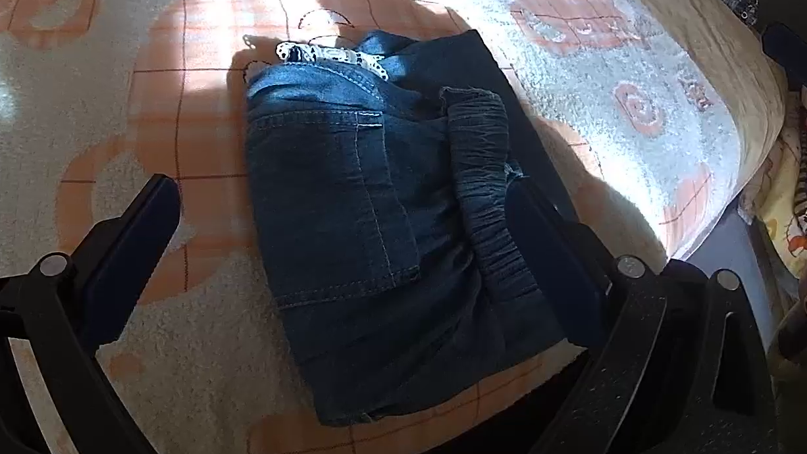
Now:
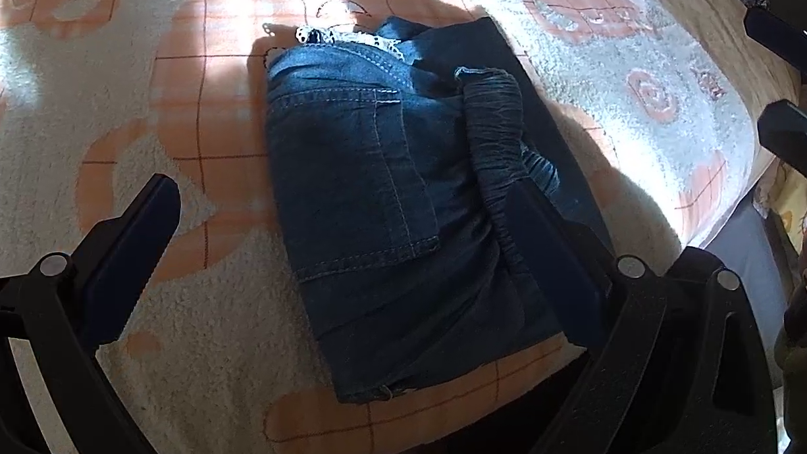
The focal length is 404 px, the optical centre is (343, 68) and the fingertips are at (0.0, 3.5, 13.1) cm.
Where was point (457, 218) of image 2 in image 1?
[439, 245]
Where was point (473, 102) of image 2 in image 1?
[458, 125]
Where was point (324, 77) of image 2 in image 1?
[305, 98]
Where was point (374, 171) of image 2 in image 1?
[355, 198]
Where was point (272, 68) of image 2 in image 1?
[251, 85]
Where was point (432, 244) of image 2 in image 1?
[413, 273]
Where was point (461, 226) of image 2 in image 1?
[443, 255]
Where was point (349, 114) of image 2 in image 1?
[329, 137]
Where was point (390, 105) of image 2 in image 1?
[372, 129]
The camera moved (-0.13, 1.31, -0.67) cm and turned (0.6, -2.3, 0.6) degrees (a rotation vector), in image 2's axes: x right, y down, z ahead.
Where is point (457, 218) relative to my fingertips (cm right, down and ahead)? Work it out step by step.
Match in image 1: (439, 245)
Lens distortion: too large to triangulate
Depth ≈ 17.0 cm
Right of the camera ≈ 5.2 cm
Down from the camera ≈ 6.8 cm
From the fingertips = (right, down, depth) − fingertips = (5.2, 6.8, 17.0) − (0.0, 3.5, 13.1) = (5.2, 3.3, 3.9) cm
Between the fingers? no
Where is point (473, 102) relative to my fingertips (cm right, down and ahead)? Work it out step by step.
Match in image 1: (458, 125)
Lens distortion: small
With the camera's turn undone = (458, 125) rotated by (-0.6, 2.3, -0.6) degrees = (477, 129)
Disparity in y = 129 − 102 = 27 px
Pixels from centre = 129 − 68 = 61 px
Depth = (focal length × move down − pixels from centre × move ahead) ÷ disparity = (404 × 1.31 − 61 × (-0.67)) ÷ 27 = (529.24 − (-40.87)) ÷ 27 = 570.11 ÷ 27 = 21.1 cm
Right of the camera ≈ 7.1 cm
Down from the camera ≈ 1.9 cm
From the fingertips = (right, down, depth) − fingertips = (7.1, 1.9, 21.1) − (0.0, 3.5, 13.1) = (7.1, -1.6, 8.0) cm
Between the fingers? no
